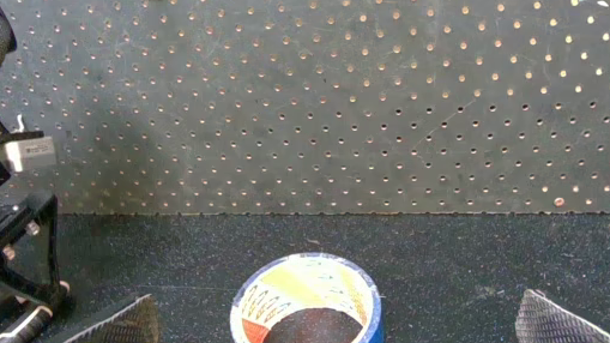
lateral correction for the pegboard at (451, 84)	Right.
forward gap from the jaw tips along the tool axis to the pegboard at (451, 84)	25.0 centimeters.
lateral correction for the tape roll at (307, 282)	Left.
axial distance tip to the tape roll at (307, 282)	13.4 centimeters.
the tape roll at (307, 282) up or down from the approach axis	Down.
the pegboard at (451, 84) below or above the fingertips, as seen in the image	Above.
